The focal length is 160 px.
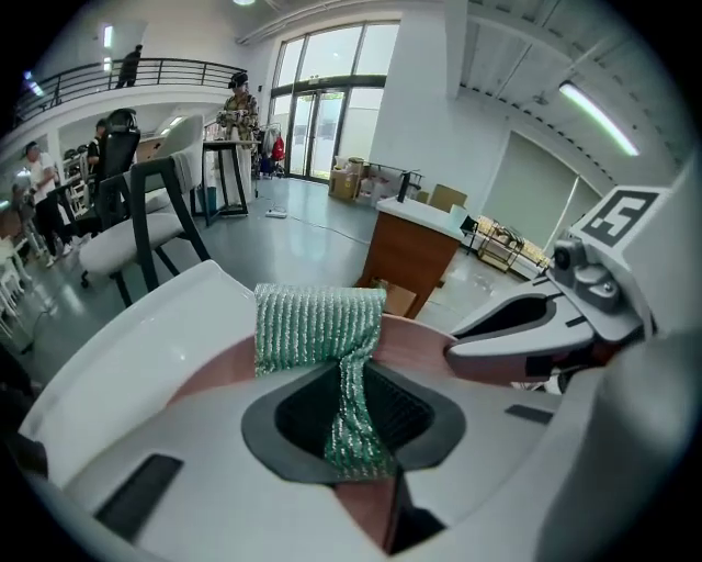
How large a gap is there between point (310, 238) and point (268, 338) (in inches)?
52.97

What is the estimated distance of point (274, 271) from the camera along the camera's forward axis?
939mm

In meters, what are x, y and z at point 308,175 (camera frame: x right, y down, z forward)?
(-1.025, -2.702, 3.807)

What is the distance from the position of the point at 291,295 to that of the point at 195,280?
160 mm

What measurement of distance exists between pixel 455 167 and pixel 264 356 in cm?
356.8

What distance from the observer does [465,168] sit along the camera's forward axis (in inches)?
87.30

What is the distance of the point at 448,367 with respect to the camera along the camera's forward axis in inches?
4.69

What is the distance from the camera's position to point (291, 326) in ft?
0.34

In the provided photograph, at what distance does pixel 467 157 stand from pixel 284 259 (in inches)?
132.33

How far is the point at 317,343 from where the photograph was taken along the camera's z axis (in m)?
0.10

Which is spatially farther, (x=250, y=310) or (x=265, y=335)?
(x=250, y=310)

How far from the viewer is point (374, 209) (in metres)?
2.59

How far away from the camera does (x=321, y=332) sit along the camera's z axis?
0.347ft

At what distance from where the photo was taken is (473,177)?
2229 millimetres

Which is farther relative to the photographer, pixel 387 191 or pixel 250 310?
pixel 387 191

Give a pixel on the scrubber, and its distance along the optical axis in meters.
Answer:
(321, 326), 0.106 meters

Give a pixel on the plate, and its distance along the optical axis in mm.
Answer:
(422, 343), 127 mm

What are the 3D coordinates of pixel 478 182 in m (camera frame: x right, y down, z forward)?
(2.313, -1.715, 2.231)

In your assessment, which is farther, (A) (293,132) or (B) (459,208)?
(A) (293,132)
